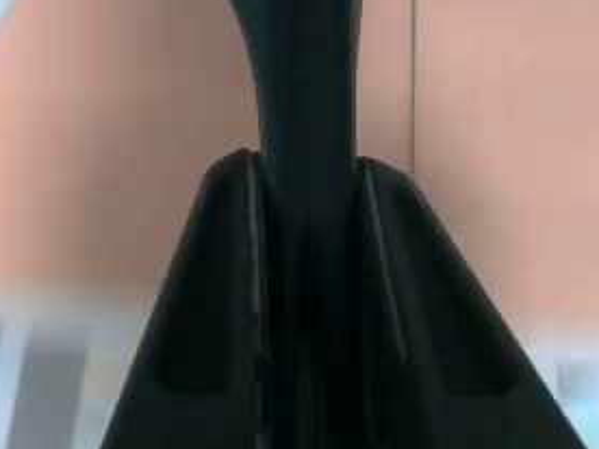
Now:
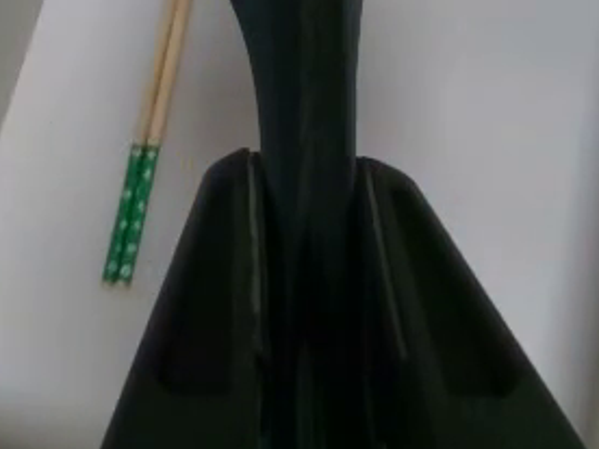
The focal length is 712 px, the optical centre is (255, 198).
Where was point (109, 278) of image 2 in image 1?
out of view
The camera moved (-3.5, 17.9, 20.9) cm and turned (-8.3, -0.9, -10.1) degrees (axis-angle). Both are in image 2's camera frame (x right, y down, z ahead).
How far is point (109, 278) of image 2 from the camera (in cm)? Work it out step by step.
In image 1: out of view, so can't triangulate
Depth by eye ≈ 36.7 cm
